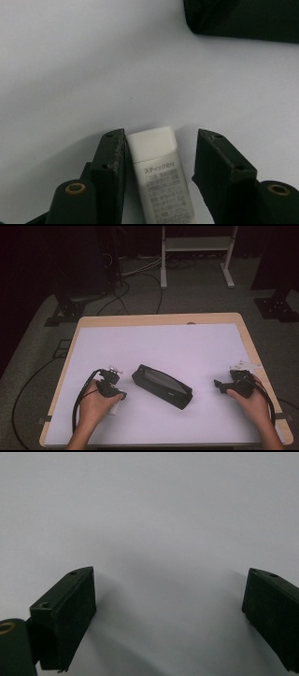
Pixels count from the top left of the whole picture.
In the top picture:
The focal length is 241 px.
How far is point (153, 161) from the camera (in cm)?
9.6
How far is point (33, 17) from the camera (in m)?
0.117
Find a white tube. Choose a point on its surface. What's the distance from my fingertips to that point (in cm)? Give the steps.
Where the fingertips would meet: at (160, 149), depth ≈ 11.4 cm
White tube: at (166, 194), depth ≈ 9.4 cm
Ahead = object depth - fingertip depth = 9.4 - 11.4 = -2.0 cm
Right of the fingertips ≈ 0.1 cm
Down from the fingertips ≈ 1.7 cm
Straight-line distance = sqrt(ahead^2 + right^2 + down^2) = sqrt((-2.0)^2 + 0.1^2 + 1.7^2) = 2.6 cm
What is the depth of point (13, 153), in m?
0.111
